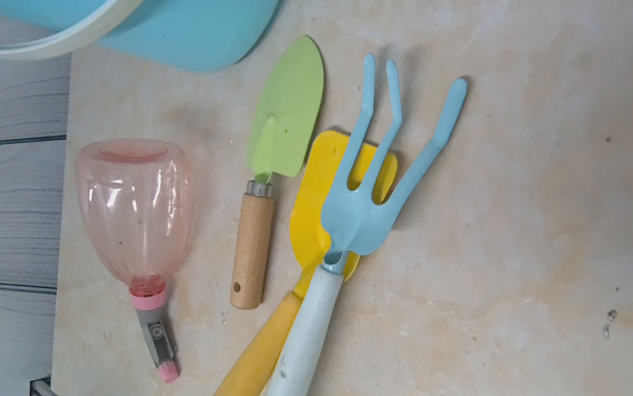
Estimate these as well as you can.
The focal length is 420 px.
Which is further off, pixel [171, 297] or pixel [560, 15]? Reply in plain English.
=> Between pixel [560, 15] and pixel [171, 297], the one that lies farther from the camera is pixel [171, 297].
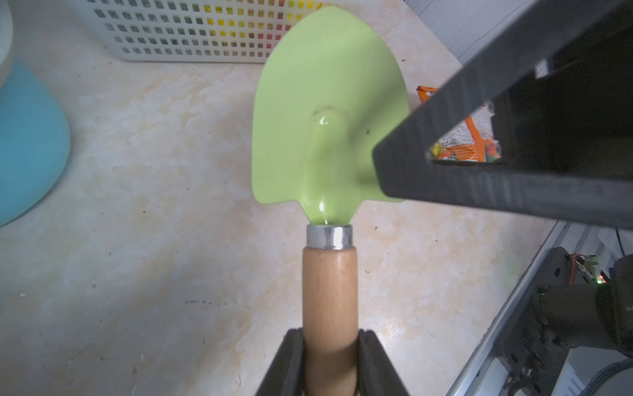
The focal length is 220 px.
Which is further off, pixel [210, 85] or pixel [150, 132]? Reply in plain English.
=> Between pixel [150, 132] and pixel [210, 85], the one that lies farther from the camera is pixel [210, 85].
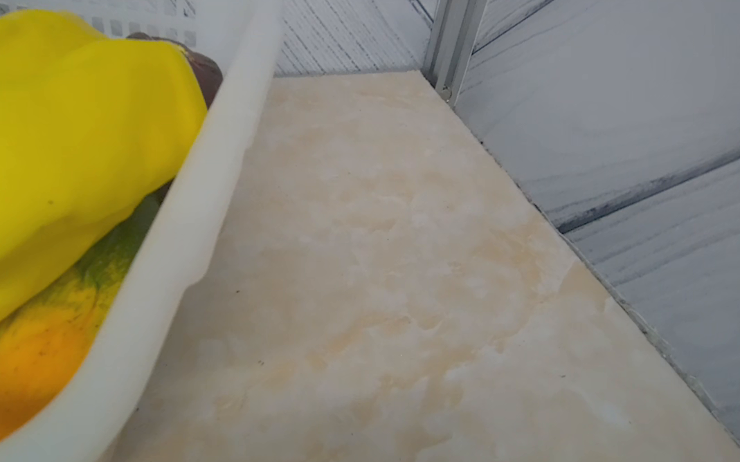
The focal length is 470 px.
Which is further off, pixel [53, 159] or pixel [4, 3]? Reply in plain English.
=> Between pixel [4, 3] and pixel [53, 159], the one that lies farther from the camera is pixel [4, 3].
